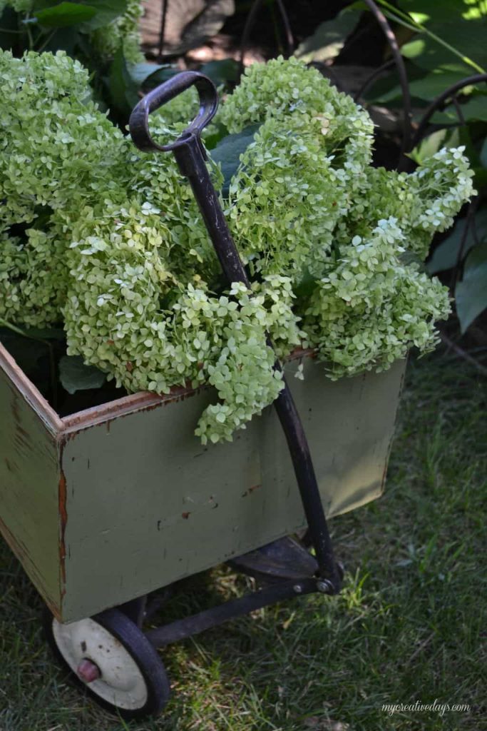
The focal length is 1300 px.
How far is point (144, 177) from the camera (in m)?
1.466
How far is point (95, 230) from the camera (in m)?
1.421
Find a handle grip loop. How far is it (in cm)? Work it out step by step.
Position in the image: (165, 97)
Opposite edges: (132, 138), (213, 83)
Span in pixels = √((213 − 132)² + (138 − 83)²) = 98 px
Physical span ≈ 10.2 cm
Depth = focal length × physical span ÷ span in pixels = 1300 × 10.2 ÷ 98 = 135.3 cm
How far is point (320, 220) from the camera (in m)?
1.486
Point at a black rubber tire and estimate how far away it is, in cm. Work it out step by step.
Position in the image: (136, 652)
Opposite edges: (46, 607), (167, 701)
Span in pixels = √((167 − 46)² + (701 − 607)²) = 153 px
Physical span ≈ 19.1 cm
Depth = focal length × physical span ÷ span in pixels = 1300 × 19.1 ÷ 153 = 162.3 cm
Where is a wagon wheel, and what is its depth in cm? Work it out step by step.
Position in the image: (112, 662)
Opposite edges: (48, 610), (164, 705)
Span in pixels = √((164 − 48)² + (705 − 610)²) = 150 px
Physical span ≈ 19.2 cm
Depth = focal length × physical span ÷ span in pixels = 1300 × 19.2 ÷ 150 = 166.4 cm
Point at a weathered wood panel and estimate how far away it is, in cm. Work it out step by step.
Position in the image: (212, 487)
Opposite edges: (66, 540), (393, 411)
Span in pixels = √((393 − 66)² + (540 − 411)²) = 352 px
Physical span ≈ 41.3 cm
Depth = focal length × physical span ÷ span in pixels = 1300 × 41.3 ÷ 352 = 152.5 cm
